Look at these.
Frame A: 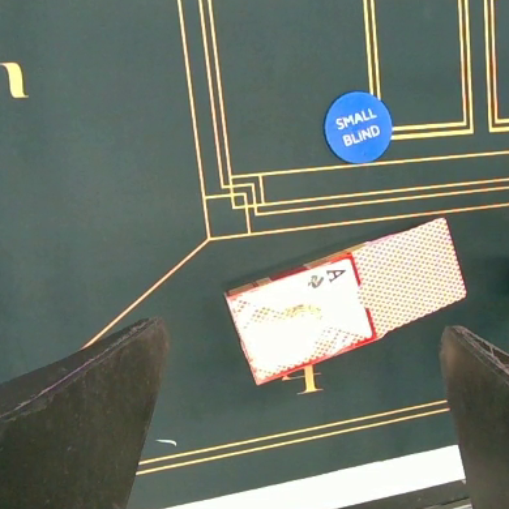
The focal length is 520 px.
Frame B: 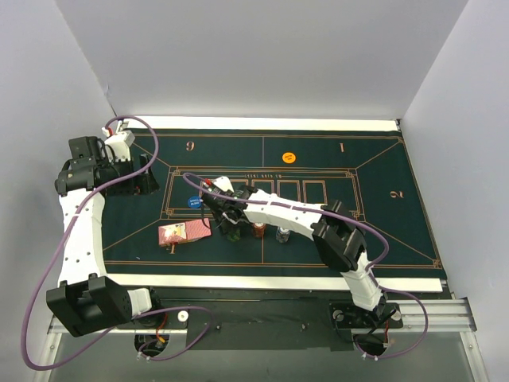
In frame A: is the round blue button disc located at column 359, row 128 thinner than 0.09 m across Yes.
